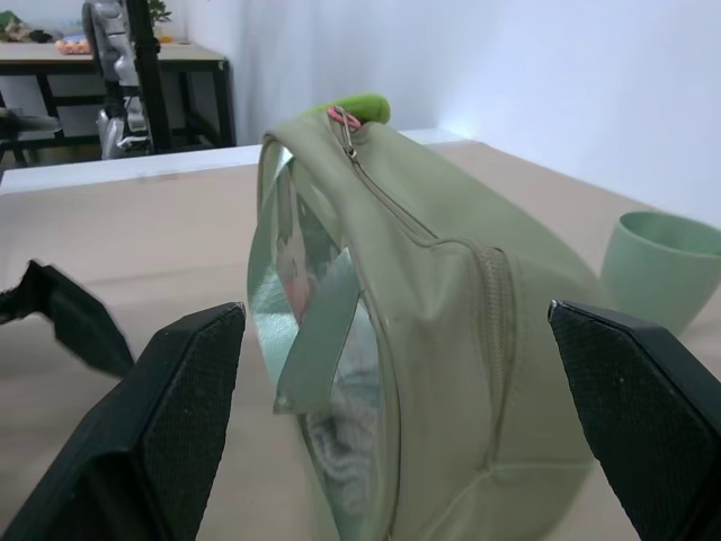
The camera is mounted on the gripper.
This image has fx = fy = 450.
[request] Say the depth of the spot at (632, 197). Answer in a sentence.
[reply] The distance from the camera to the spot at (632, 197) is 0.608 m.
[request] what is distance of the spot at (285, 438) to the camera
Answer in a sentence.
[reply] Relative to the camera, the spot at (285, 438) sits at a depth of 0.251 m.
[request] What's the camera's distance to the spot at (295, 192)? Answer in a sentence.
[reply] The spot at (295, 192) sits 0.211 m from the camera.
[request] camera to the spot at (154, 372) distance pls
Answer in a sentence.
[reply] From where the picture was taken, the spot at (154, 372) is about 0.068 m away.
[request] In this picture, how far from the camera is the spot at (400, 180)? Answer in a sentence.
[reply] The depth of the spot at (400, 180) is 0.192 m.
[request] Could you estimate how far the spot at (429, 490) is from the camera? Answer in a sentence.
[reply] From the lens, the spot at (429, 490) is about 0.135 m away.
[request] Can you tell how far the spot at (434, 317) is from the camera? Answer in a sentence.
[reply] The camera is separated from the spot at (434, 317) by 0.128 m.
